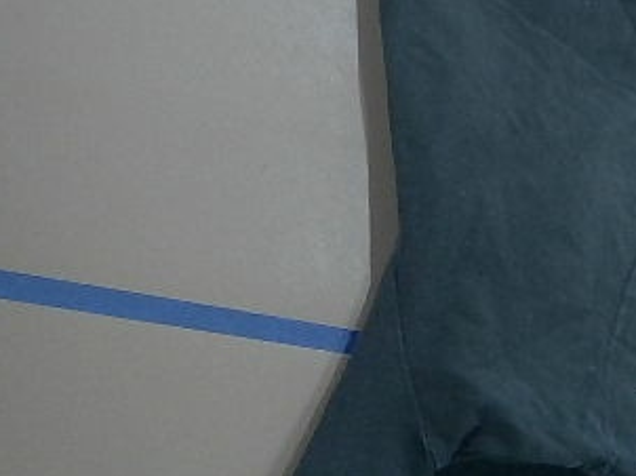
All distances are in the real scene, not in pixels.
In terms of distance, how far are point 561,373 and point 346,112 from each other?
141mm

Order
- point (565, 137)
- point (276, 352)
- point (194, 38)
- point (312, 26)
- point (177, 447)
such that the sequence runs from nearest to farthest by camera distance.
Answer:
point (177, 447)
point (276, 352)
point (194, 38)
point (312, 26)
point (565, 137)

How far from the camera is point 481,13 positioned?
456mm

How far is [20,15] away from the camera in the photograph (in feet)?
1.202

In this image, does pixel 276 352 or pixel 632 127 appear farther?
pixel 632 127

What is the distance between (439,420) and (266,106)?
0.142 meters

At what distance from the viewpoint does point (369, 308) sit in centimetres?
38.7

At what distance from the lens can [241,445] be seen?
0.347 metres

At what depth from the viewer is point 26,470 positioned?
0.314 metres

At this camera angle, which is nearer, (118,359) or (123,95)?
(118,359)

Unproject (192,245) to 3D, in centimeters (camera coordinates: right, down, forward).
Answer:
(-4.6, 0.3, 36.4)

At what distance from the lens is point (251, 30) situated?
16.00 inches

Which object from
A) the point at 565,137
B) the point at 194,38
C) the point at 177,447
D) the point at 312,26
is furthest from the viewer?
the point at 565,137

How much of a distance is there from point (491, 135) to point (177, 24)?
144mm

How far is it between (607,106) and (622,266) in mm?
84

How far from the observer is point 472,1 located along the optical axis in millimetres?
455

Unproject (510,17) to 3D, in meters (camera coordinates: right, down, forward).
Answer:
(0.092, -0.105, 0.467)

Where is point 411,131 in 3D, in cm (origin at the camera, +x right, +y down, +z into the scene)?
(4.0, -4.5, 41.5)

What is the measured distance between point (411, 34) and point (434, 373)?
150 mm

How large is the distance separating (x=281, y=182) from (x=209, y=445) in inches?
4.26

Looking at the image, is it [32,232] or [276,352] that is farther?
[276,352]

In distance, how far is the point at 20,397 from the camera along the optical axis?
32.1 centimetres

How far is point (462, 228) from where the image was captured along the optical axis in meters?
0.409
